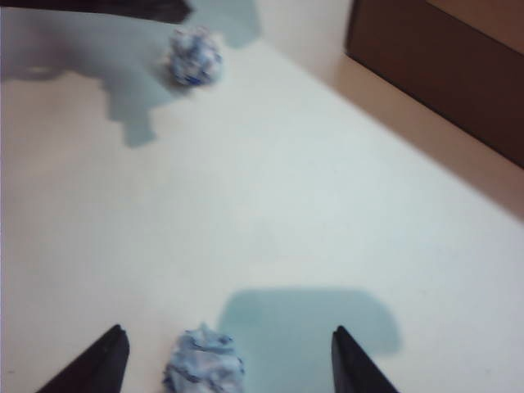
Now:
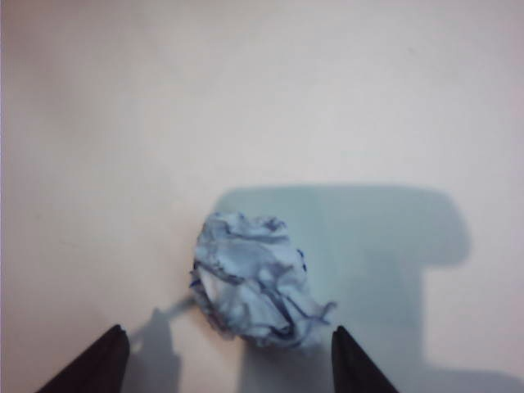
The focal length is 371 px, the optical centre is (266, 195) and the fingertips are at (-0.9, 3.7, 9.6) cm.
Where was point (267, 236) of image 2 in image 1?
[219, 348]
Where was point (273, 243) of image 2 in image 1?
[222, 353]
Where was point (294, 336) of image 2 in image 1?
out of view
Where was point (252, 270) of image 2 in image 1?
[206, 372]
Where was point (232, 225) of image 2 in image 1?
[196, 339]
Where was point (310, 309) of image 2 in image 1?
out of view
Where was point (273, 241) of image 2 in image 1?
[223, 351]
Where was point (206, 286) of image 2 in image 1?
[175, 383]
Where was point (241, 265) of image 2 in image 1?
[199, 369]
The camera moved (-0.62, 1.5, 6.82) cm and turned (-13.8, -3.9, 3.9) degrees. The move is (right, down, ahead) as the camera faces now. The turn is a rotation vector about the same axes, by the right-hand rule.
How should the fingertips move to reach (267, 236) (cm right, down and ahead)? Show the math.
In image 1: (219, 348)
Lens distortion: small
Corrected for the turn = (219, 348) rotated by (13.8, 3.9, -3.9) degrees = (254, 252)
Shift in y = 252 - 236 = 16 px
Pixels from centre = 252 - 195 = 57 px
Depth = (focal length * move down - pixels from centre * move ahead) / shift = (371 * 1.5 - 57 * 6.82) / 16 = (556.5 - 388.74) / 16 = 167.76 / 16 = 10.5 cm
Right of the camera = (x - centre x) * depth / focal length = (267 - 266) * 10.5 / 371 = 0.0 cm
Down from the camera = (y - centre y) * depth / focal length = (236 - 195) * 10.5 / 371 = 1.2 cm
Offset = (right, down, depth) - fingertips = (0.0, 1.2, 10.5) - (-0.9, 3.7, 9.6) = (0.9, -2.5, 0.9) cm
Between the fingers? no
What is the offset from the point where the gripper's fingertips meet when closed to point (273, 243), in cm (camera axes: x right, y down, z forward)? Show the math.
In image 1: (222, 353)
Lens distortion: small
Corrected for the turn = (222, 353) rotated by (13.8, 3.9, -3.9) degrees = (257, 257)
Shift in x = 257 - 273 = -16 px
Pixels from centre = 257 - 266 = -9 px
Depth = (focal length * move right - pixels from centre * move ahead) / shift = (371 * (-0.62) - (-9) * 6.82) / (-16) = (-230.02 - (-61.38)) / (-16) = -168.64 / (-16) = 10.5 cm
Right of the camera = (x - centre x) * depth / focal length = (273 - 266) * 10.5 / 371 = 0.2 cm
Down from the camera = (y - centre y) * depth / focal length = (243 - 195) * 10.5 / 371 = 1.4 cm
Offset = (right, down, depth) - fingertips = (0.2, 1.4, 10.5) - (-0.9, 3.7, 9.6) = (1.1, -2.3, 0.9) cm
Between the fingers? no
